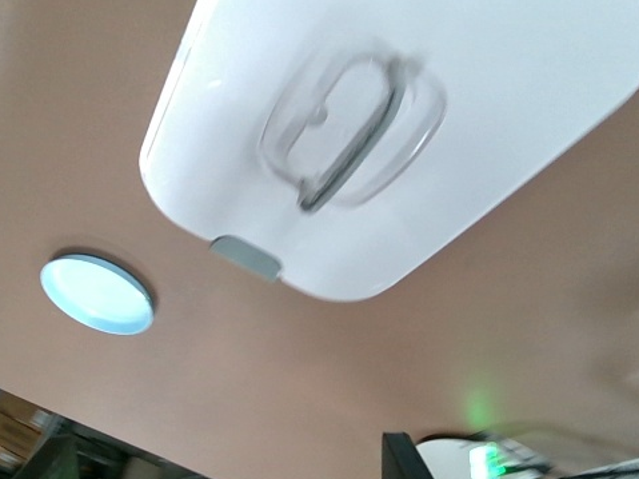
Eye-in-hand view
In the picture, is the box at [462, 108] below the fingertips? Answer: no
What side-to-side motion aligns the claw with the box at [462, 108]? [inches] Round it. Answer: right by 5 inches
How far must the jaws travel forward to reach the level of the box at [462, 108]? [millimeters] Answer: 163 millimeters
